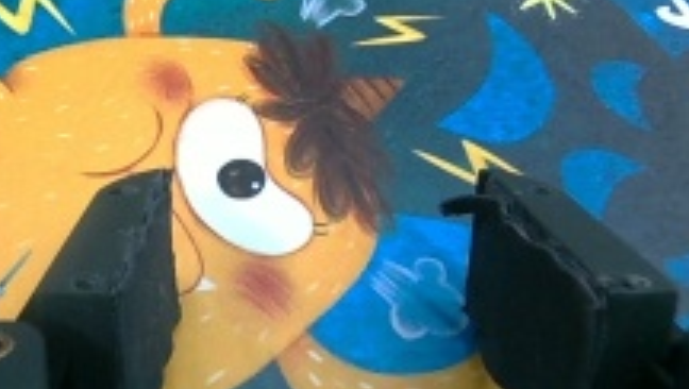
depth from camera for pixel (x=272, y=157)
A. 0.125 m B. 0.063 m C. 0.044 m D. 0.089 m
A
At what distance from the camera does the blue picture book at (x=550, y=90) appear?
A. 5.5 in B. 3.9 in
A
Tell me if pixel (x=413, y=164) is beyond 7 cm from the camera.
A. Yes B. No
A
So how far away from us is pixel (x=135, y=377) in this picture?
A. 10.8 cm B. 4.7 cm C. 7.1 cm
C
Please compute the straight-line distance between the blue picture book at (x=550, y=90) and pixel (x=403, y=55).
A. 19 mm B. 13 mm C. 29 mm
C
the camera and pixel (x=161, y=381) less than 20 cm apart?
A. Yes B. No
A
